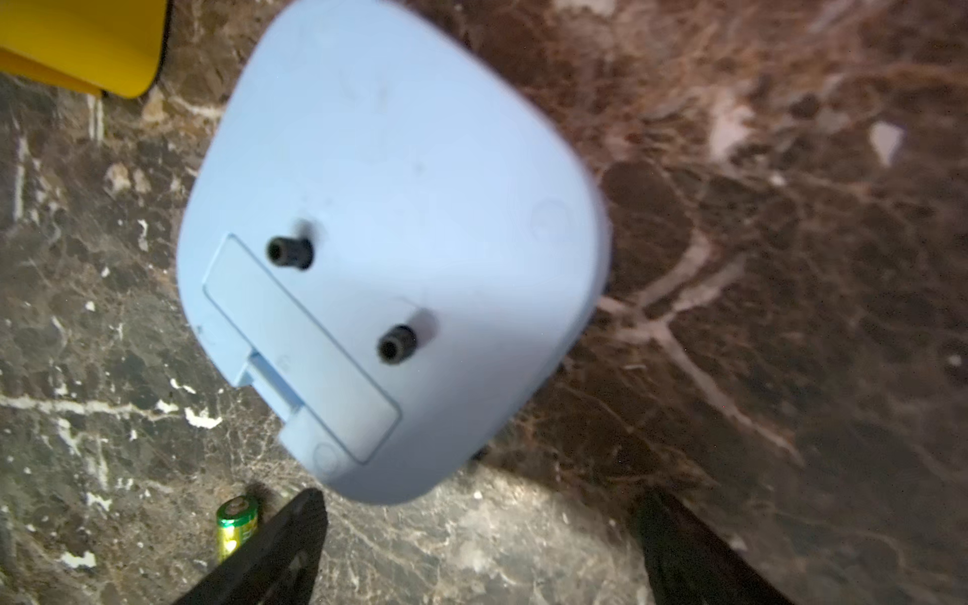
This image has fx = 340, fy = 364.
Prompt: From the camera's view, which side of the gripper, right or left, is opposite the side the battery @ [237, 515] is on?
Response: right

Prompt: Towing the stubby black knob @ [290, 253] and the battery @ [237, 515] away from the lens together, is the battery @ [237, 515] the trailing one?
Response: no

Prompt: If this scene were split into depth-ordered layers for compositing, would the layer for the stubby black knob sit below the layer for the battery @ [237, 515]?
Response: no

Prompt: If the camera image were accidentally flipped horizontally once, which side of the gripper would the battery @ [237, 515] be on, right or left?
Response: right

